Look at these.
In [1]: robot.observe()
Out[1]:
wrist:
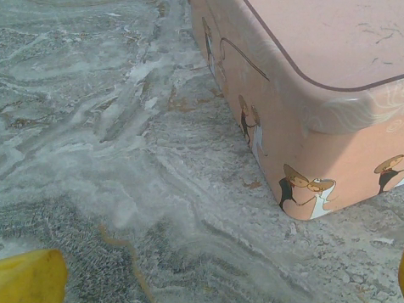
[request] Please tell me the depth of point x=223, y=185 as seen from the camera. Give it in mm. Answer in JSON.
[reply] {"result_mm": 169}
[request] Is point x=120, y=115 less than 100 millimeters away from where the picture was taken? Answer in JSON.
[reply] {"result": false}
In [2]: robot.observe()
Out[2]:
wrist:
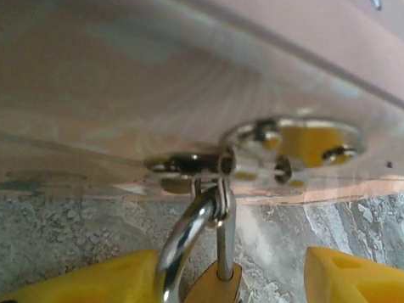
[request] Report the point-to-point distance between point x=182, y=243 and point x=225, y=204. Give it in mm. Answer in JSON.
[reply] {"result_mm": 12}
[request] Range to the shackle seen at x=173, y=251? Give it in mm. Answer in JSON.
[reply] {"result_mm": 67}
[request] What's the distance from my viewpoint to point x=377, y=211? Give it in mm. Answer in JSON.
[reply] {"result_mm": 212}
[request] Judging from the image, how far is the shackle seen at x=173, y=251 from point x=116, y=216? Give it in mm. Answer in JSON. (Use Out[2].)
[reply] {"result_mm": 41}
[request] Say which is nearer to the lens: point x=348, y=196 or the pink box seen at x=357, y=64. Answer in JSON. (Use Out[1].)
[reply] {"result": "pink box seen at x=357, y=64"}
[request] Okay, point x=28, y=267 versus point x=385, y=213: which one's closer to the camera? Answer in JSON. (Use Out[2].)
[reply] {"result": "point x=28, y=267"}
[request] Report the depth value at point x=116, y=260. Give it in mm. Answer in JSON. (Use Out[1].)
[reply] {"result_mm": 151}
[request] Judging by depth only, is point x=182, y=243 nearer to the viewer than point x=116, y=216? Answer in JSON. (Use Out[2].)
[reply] {"result": true}
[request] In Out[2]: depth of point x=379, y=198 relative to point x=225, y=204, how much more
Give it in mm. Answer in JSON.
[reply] {"result_mm": 146}
